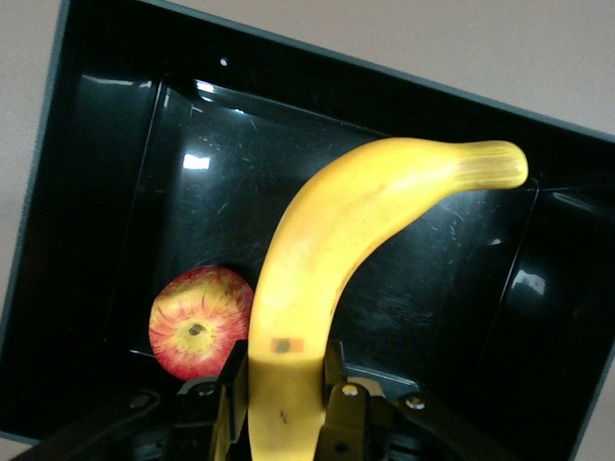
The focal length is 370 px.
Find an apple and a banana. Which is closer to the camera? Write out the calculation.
Apple: pixel (199, 316), depth ≈ 22.8 cm
Banana: pixel (372, 191), depth ≈ 13.0 cm
Comparison: 13.0 < 22.8
Closer to the camera: banana
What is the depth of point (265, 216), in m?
0.288
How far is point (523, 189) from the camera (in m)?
0.288
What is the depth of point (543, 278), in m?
0.265
